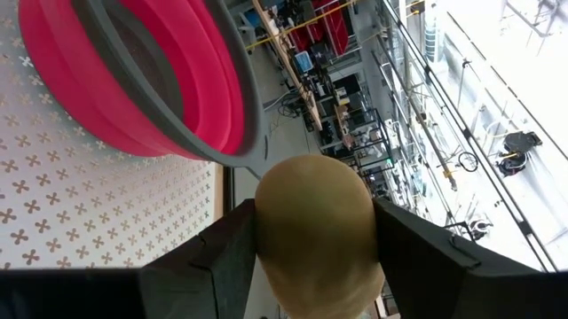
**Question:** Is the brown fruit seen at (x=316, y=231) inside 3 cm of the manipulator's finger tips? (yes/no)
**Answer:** yes

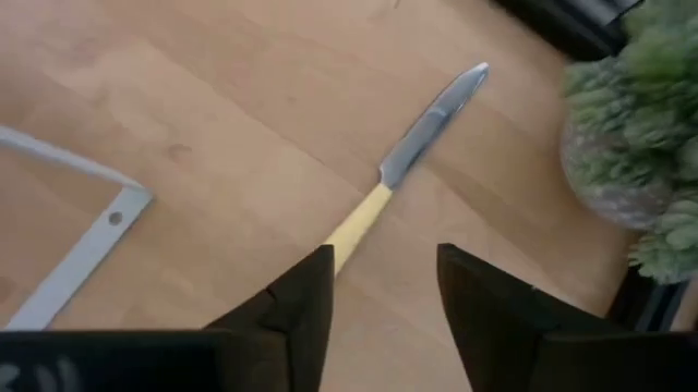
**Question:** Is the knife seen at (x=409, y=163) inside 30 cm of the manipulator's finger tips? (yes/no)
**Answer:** yes

